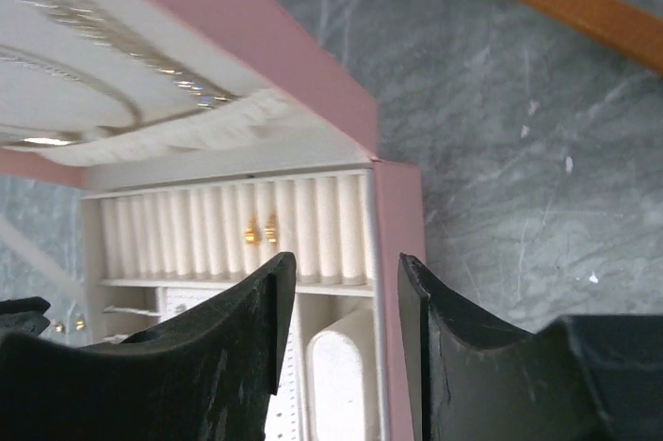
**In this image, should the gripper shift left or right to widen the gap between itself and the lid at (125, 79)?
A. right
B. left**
A

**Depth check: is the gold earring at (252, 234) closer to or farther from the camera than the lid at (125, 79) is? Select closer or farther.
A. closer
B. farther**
B

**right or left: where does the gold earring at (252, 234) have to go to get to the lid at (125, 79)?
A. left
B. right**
A

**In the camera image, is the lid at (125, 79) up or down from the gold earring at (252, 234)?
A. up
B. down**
A

